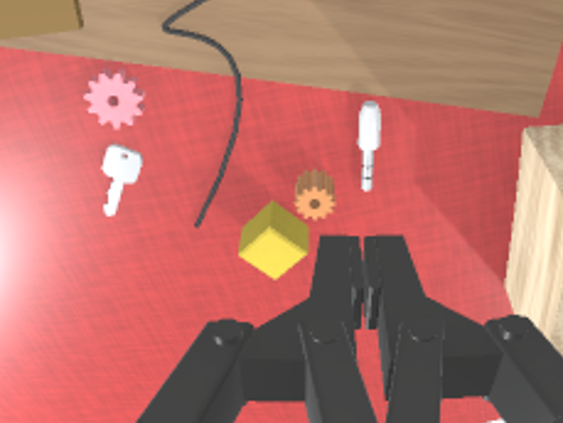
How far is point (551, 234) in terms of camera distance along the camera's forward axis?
306mm

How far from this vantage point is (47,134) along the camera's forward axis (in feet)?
1.187

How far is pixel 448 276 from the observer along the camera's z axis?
412 millimetres

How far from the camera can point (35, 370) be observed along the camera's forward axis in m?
0.503

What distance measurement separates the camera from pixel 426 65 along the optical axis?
32.2cm

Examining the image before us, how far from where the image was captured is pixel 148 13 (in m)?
0.313

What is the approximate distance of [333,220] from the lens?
38.7 centimetres
